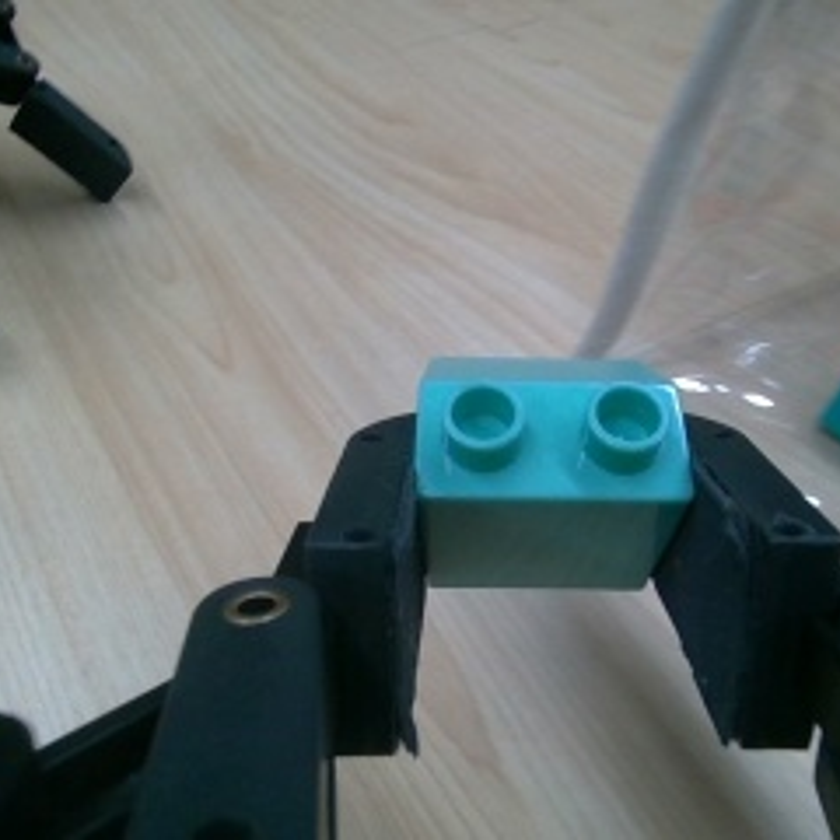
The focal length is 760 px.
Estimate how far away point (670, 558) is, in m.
0.10
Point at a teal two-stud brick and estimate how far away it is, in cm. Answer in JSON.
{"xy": [551, 474], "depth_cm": 9.1}
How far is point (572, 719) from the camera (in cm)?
17.3
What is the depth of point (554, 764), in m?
0.17
